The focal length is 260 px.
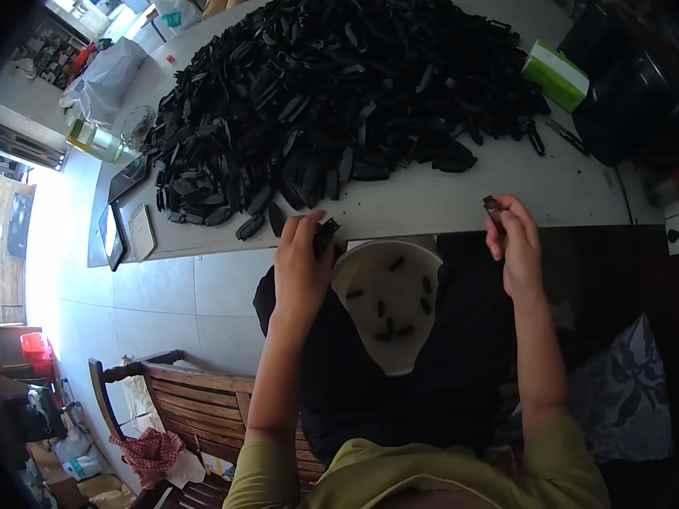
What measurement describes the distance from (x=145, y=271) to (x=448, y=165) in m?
1.443

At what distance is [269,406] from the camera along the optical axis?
0.277 m

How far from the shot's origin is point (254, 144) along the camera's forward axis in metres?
0.339

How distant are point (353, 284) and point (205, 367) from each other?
2.481ft

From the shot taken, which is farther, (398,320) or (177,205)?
(398,320)

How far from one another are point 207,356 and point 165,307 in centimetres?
34.0

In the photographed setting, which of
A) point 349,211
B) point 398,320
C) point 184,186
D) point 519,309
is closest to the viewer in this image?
point 519,309

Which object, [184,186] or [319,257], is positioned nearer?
[319,257]

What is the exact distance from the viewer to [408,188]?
0.337m

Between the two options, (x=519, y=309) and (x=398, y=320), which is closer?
(x=519, y=309)

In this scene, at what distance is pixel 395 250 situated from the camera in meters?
0.830

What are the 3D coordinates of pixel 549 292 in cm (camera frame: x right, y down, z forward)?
(68.4, 12.4, 64.5)

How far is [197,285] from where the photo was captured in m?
1.015

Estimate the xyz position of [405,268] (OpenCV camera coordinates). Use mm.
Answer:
(208, 45, 811)

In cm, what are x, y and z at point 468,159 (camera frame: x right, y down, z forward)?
(17.6, -13.3, 31.2)

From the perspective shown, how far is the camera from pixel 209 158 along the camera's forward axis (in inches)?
14.73

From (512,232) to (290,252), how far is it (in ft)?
0.784

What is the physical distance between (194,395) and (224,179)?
26.26 inches

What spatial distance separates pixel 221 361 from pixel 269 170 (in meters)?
0.920

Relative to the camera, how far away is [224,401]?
63.0cm

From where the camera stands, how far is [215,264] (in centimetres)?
97.6

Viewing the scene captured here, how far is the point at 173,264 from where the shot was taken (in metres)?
1.086

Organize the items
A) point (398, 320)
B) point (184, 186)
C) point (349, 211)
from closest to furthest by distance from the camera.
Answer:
point (349, 211) → point (184, 186) → point (398, 320)
